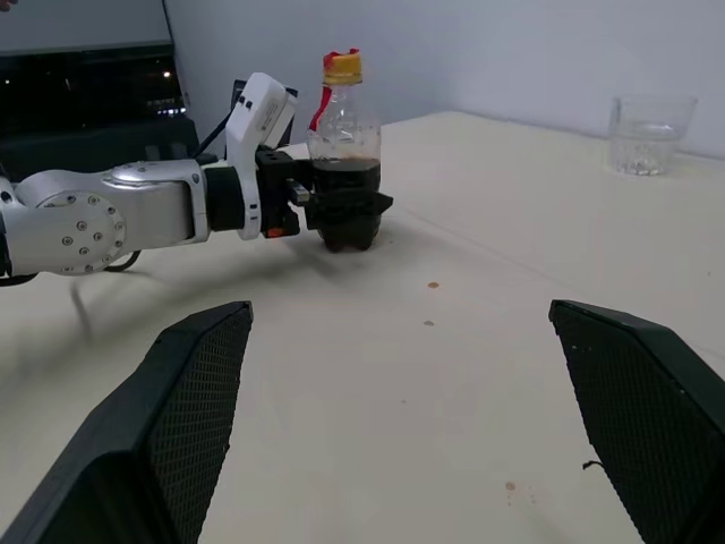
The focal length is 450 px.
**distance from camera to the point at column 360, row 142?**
about 0.347 m

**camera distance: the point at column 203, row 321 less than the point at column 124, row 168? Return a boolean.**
true

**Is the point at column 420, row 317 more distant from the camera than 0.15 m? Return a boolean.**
true

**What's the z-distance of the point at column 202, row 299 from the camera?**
about 0.342 m

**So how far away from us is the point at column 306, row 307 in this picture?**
about 0.324 m

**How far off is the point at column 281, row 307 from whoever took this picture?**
about 0.325 m

